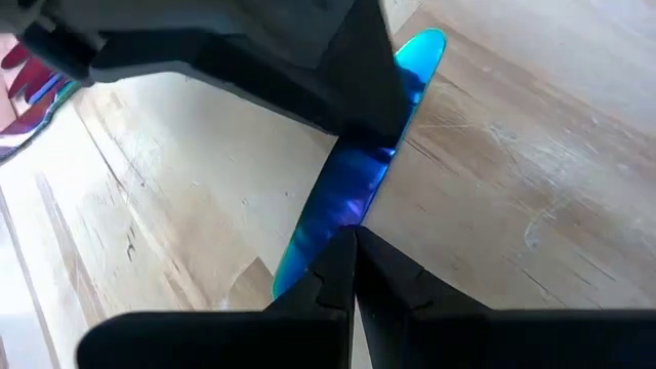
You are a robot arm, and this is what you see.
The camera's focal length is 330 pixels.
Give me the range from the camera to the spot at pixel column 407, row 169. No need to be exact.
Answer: 0.11 m
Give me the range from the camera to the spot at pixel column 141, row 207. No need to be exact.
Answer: 0.16 m
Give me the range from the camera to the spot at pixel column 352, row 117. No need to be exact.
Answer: 0.09 m
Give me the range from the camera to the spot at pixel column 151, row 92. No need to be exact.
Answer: 0.17 m
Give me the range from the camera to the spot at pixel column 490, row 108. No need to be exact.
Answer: 0.10 m
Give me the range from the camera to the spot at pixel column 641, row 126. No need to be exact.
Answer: 0.08 m
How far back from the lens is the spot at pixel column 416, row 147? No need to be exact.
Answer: 0.11 m
